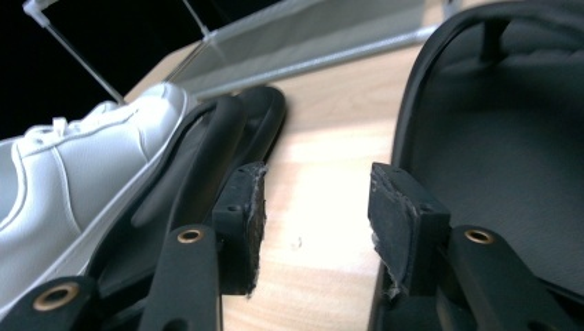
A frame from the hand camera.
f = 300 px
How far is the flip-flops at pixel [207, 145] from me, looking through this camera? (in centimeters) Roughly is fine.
20cm
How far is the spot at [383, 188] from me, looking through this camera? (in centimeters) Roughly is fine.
9cm
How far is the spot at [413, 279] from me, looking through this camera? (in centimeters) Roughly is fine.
7cm
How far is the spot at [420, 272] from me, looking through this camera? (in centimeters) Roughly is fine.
7cm
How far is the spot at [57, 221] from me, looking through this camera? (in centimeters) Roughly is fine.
22cm
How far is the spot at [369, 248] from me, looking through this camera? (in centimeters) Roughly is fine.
16cm
